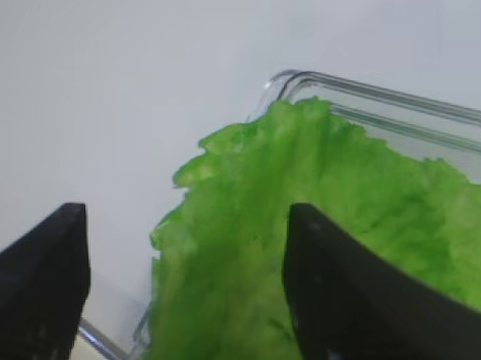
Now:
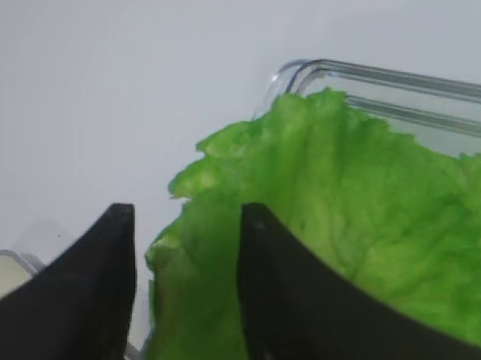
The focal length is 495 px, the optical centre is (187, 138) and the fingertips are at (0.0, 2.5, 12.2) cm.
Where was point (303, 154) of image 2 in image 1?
[291, 153]
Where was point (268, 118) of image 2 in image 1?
[263, 121]
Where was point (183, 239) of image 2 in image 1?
[185, 222]
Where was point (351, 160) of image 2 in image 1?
[331, 160]
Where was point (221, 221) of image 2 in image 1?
[218, 206]
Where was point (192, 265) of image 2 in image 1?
[193, 244]
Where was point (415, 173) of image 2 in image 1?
[385, 174]
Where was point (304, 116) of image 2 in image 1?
[294, 120]
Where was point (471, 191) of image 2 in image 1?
[431, 191]
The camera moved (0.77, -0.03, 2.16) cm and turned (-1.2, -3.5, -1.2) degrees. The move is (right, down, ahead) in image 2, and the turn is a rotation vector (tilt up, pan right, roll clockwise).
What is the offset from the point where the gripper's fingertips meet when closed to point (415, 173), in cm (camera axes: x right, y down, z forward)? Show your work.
In image 1: (385, 174)
Lens distortion: small
Corrected for the turn = (385, 174) rotated by (1.2, 3.5, 1.2) degrees = (420, 169)
Shift in x = 420 - 415 = 5 px, too small to triangulate
Depth: about 15.8 cm
Right of the camera = (x - centre x) * depth / focal length = (415 - 187) * 15.8 / 495 = 7.3 cm
Down from the camera = (y - centre y) * depth / focal length = (173 - 138) * 15.8 / 495 = 1.1 cm
Offset = (right, down, depth) - fingertips = (7.3, 1.1, 15.8) - (0.0, 2.5, 12.2) = (7.3, -1.4, 3.6) cm
Would the fingertips close on that exact spot? no
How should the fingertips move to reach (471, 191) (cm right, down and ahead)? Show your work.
In image 1: (431, 191)
Lens distortion: small
Corrected for the turn = (431, 191) rotated by (1.2, 3.5, 1.2) degrees = (468, 188)
Shift in x = 468 - 471 = -3 px, too small to triangulate
Depth: about 15.4 cm
Right of the camera = (x - centre x) * depth / focal length = (471 - 187) * 15.4 / 495 = 8.8 cm
Down from the camera = (y - centre y) * depth / focal length = (191 - 138) * 15.4 / 495 = 1.6 cm
Offset = (right, down, depth) - fingertips = (8.8, 1.6, 15.4) - (0.0, 2.5, 12.2) = (8.8, -0.9, 3.2) cm
Would the fingertips close on that exact spot? no
